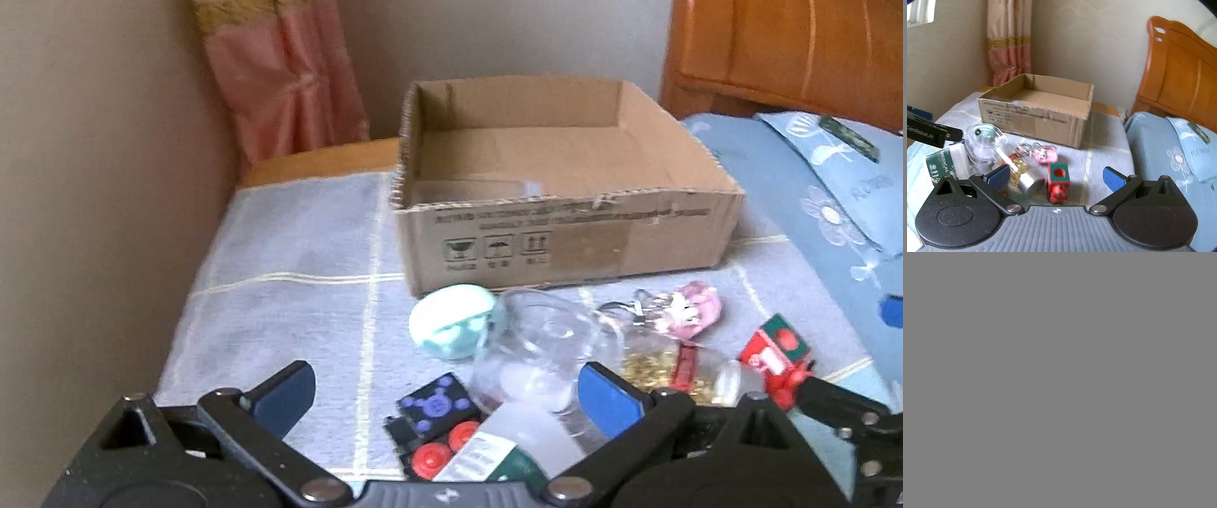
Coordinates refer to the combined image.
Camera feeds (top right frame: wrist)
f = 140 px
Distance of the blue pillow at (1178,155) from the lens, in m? 0.458 m
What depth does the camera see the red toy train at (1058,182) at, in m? 0.186 m
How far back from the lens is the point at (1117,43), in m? 0.727 m
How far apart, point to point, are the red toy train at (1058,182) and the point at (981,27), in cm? 84.7 cm
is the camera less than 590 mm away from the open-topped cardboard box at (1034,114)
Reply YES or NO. YES
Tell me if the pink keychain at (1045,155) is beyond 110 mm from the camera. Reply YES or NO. YES
